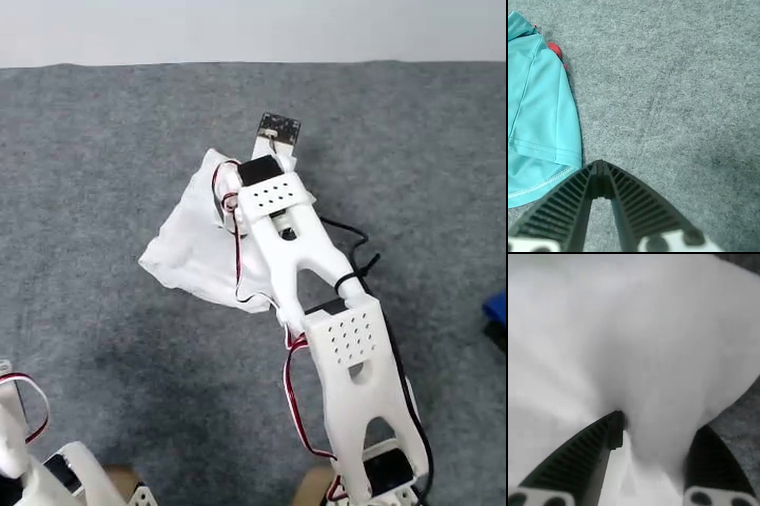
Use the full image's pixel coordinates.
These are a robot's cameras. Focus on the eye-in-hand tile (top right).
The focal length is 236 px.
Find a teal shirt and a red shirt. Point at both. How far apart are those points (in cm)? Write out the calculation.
Teal shirt: pixel (508, 109), depth ≈ 29.6 cm
Red shirt: pixel (555, 50), depth ≈ 33.4 cm
Offset across the image ≈ 9.9 cm
Depth offset = 33.4 − 29.6 = 3.8 cm
Total distance = √(offset across the image² + depth offset²) = √(9.9² + 3.8²) = 10.6 cm
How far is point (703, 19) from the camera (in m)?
0.30
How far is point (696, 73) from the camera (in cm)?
28.4
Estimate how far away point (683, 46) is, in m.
0.30
